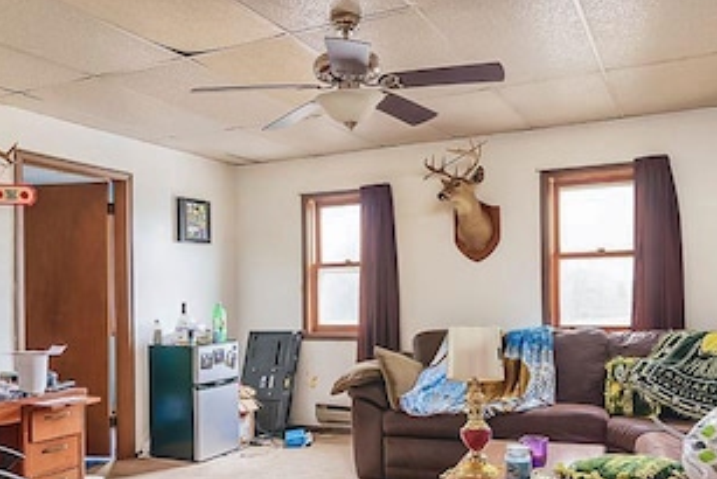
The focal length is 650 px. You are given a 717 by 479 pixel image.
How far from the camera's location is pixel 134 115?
4584 millimetres

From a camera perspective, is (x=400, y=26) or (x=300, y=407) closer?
(x=400, y=26)

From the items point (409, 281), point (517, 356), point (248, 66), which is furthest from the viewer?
point (409, 281)

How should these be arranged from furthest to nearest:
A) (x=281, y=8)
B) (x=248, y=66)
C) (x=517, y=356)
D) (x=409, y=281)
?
1. (x=409, y=281)
2. (x=517, y=356)
3. (x=248, y=66)
4. (x=281, y=8)

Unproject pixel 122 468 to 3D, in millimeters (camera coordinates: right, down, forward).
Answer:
(-1731, 1697, 4754)

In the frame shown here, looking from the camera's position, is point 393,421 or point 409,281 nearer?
point 393,421

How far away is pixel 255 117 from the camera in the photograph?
464 centimetres

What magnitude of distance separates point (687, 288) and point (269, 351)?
11.6ft

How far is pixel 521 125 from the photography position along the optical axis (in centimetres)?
503

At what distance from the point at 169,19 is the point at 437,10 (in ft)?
3.95

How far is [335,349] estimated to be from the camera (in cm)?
585

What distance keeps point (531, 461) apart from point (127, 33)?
2.69m

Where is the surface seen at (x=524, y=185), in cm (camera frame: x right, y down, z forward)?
(132, -41, 518)

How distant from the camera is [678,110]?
467cm

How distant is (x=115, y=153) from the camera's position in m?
5.08

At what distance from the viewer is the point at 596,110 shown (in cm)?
468

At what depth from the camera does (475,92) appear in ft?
13.7

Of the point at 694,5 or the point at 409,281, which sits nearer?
the point at 694,5

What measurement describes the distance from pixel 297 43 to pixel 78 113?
196 centimetres

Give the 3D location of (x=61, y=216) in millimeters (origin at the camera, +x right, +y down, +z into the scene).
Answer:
(-2294, -162, 5195)

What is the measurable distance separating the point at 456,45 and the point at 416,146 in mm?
2191

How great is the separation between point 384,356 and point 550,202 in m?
1.82

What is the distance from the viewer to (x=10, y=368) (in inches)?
166
